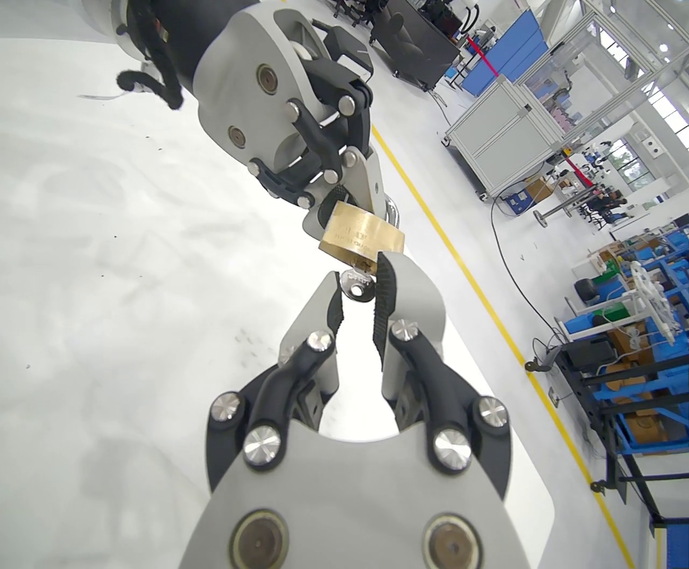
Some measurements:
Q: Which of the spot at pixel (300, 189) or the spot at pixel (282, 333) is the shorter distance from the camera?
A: The spot at pixel (300, 189).
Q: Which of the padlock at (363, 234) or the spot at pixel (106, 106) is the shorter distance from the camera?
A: The padlock at (363, 234).
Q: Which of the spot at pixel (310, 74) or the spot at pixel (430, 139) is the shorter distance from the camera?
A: The spot at pixel (310, 74).
